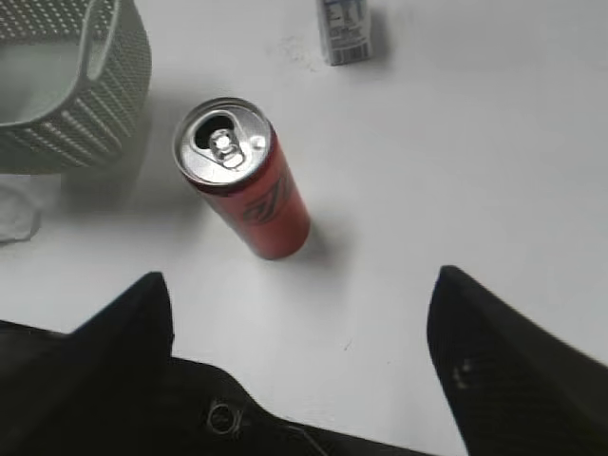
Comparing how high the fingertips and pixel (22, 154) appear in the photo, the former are lower.
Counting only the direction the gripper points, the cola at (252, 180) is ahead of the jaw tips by 151 mm.
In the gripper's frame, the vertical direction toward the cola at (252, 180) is down.
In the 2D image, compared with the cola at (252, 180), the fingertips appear lower.
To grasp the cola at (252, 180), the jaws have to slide left.
